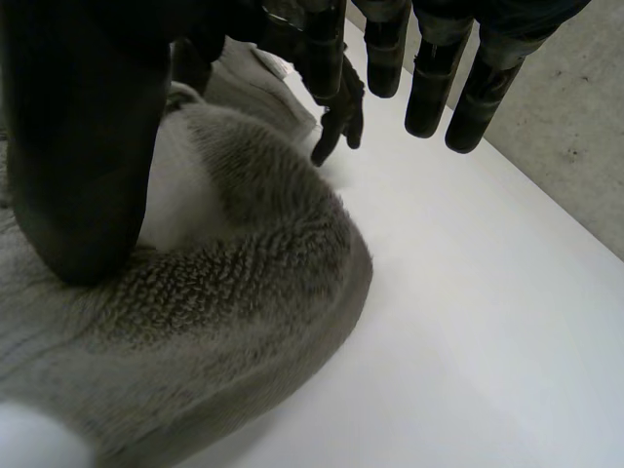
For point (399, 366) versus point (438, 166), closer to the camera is point (399, 366).
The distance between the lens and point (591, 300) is 45.0 cm.
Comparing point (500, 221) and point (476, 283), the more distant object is point (500, 221).
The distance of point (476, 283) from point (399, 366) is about 14.6 cm.
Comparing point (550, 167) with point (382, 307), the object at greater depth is point (550, 167).
